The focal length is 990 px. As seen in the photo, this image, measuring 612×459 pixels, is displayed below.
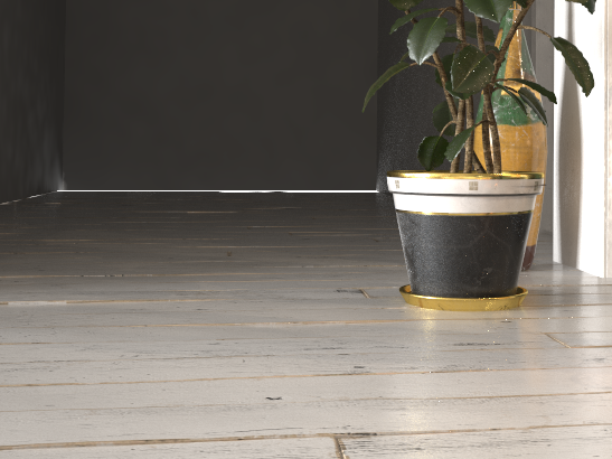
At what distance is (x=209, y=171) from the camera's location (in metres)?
8.57

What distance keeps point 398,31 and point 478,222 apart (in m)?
5.59

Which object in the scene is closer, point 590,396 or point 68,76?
point 590,396

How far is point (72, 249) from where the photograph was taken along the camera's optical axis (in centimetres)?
348

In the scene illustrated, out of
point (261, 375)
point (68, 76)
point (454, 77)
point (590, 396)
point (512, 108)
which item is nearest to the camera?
point (590, 396)

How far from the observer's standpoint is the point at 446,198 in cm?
208

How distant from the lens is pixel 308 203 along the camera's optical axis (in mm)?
6568

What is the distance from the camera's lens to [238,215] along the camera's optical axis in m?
5.30

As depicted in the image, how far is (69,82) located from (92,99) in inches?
9.0

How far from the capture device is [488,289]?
2.13 m

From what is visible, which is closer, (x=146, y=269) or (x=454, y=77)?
(x=454, y=77)

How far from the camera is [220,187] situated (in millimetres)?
8595

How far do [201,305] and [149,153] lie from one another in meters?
6.44

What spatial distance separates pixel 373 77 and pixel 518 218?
662 cm

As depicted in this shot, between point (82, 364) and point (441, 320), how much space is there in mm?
729

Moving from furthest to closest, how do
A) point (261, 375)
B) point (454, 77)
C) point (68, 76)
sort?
point (68, 76)
point (454, 77)
point (261, 375)

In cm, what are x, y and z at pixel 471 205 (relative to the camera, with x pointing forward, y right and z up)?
(208, 35, 5)

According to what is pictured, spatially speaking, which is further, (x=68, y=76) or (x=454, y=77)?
(x=68, y=76)

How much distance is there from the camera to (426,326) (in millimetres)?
1957

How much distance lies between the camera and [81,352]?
1733 mm

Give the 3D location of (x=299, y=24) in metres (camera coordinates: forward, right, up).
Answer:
(8.53, -0.06, 1.78)

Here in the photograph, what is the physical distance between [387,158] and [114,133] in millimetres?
2323

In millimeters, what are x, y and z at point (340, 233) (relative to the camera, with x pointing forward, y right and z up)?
(4145, 145, -15)
